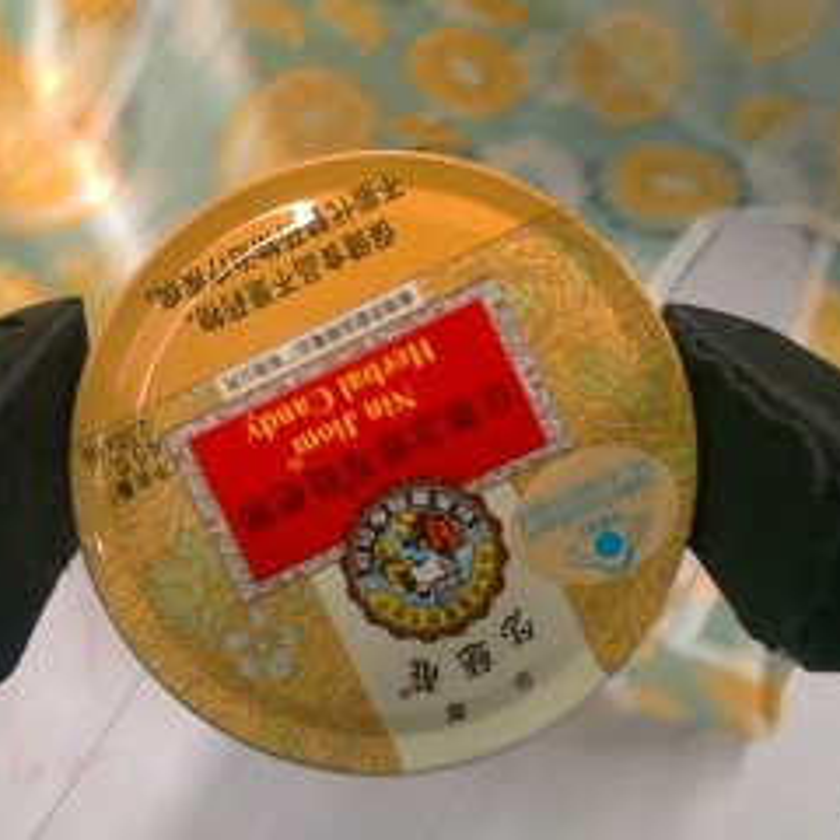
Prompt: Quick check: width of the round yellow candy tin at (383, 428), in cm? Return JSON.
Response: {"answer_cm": 7}

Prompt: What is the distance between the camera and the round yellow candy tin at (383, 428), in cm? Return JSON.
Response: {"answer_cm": 8}

